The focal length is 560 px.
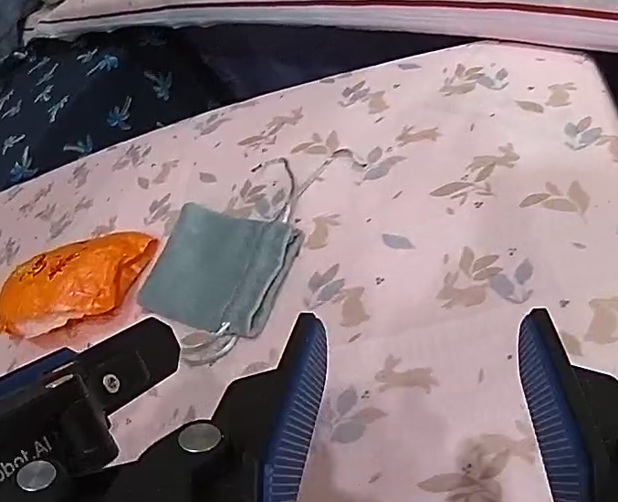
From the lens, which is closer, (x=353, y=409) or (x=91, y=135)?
(x=353, y=409)

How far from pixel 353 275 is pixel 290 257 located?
0.041 metres

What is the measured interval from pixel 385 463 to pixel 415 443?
0.050ft

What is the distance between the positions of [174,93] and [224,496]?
81.3 centimetres

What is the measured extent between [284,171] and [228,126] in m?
0.087

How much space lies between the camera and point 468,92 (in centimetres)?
33.6

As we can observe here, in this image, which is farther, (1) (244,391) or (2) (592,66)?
(2) (592,66)

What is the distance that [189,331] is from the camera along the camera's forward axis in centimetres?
32.0

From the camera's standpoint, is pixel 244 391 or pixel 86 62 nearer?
pixel 244 391

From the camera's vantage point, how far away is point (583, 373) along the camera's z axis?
0.296 ft

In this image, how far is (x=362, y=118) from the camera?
14.31 inches

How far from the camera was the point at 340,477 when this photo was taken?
0.231m

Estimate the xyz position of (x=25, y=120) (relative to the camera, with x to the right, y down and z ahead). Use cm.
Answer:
(-42.6, -17.6, 74.5)

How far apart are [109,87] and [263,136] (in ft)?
1.463

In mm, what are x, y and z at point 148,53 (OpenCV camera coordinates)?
(-241, -275, 763)

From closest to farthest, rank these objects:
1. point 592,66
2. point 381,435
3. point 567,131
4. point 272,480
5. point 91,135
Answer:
point 272,480 < point 381,435 < point 567,131 < point 592,66 < point 91,135

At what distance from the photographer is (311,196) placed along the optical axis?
1.113 ft

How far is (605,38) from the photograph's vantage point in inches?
11.62

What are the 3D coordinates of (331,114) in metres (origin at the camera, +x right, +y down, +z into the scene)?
(0.014, -0.092, 0.377)

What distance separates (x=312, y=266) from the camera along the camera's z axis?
0.307 m

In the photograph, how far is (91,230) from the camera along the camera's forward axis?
0.423 meters

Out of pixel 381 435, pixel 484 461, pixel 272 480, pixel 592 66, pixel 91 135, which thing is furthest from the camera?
pixel 91 135
